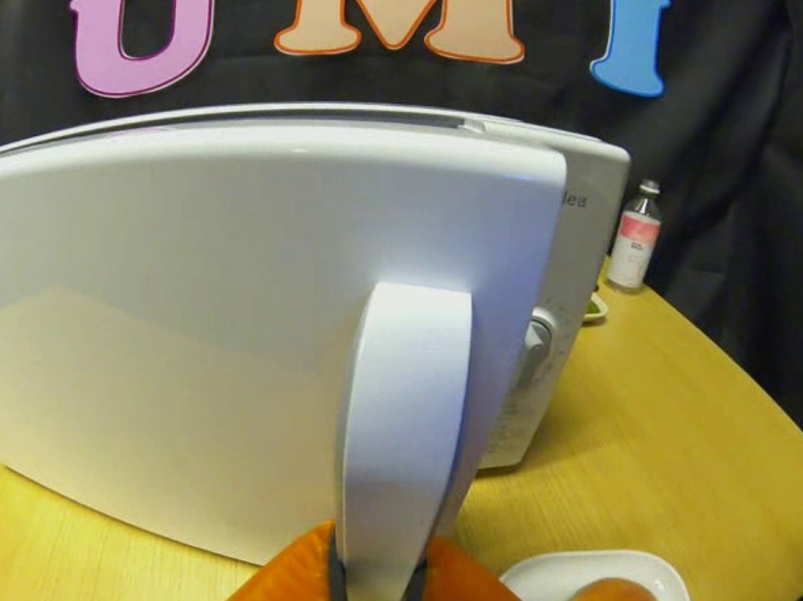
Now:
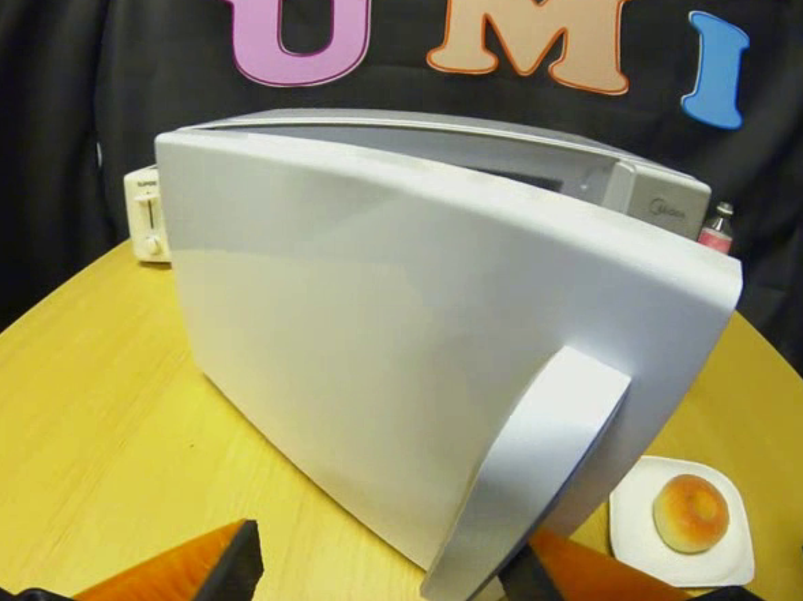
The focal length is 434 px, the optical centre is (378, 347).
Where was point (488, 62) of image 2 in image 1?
[349, 37]
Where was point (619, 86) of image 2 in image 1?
[513, 53]
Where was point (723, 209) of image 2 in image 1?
[646, 187]
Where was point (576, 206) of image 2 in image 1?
moved
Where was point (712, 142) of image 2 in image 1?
[629, 113]
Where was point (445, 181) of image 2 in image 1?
moved
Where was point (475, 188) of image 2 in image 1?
moved
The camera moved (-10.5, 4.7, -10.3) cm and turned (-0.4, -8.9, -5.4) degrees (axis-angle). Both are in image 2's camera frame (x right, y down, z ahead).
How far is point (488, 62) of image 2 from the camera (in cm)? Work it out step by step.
In image 1: (349, 37)
Lens distortion: too large to triangulate
Estimated depth ~ 54.9 cm
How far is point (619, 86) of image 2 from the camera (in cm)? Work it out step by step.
In image 1: (513, 53)
Lens distortion: too large to triangulate
Estimated depth ~ 52.4 cm
